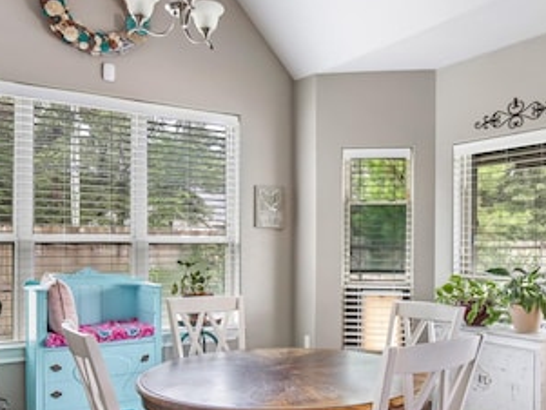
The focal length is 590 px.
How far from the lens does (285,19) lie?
16.1 ft

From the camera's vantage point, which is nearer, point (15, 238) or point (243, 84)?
point (15, 238)

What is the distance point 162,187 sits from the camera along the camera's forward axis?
4774mm

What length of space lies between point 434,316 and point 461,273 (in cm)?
176

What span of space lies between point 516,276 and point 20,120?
359 cm

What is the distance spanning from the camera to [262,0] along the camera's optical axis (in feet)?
16.3

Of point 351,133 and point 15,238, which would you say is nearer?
point 15,238

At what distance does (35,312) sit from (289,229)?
225cm

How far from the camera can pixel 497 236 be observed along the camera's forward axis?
4.34m

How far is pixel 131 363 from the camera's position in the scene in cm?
397

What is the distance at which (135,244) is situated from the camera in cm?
460

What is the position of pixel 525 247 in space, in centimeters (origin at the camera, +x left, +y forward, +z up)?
(-183, 414, -31)

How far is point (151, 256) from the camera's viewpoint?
15.4 feet

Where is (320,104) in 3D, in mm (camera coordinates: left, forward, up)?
(-416, 5108, 854)

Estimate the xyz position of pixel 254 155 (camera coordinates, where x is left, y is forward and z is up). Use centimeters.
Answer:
(14, 517, 42)

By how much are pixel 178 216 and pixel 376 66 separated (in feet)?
6.60

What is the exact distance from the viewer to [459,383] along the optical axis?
1.85m

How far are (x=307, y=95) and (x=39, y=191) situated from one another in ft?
7.60

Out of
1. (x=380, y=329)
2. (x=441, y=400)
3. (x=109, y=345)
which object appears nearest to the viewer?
(x=441, y=400)

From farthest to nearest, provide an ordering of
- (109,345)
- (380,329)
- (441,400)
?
(380,329) > (109,345) > (441,400)

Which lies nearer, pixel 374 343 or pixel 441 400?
pixel 441 400

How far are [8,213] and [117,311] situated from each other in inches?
39.0

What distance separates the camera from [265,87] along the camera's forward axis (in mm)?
5251
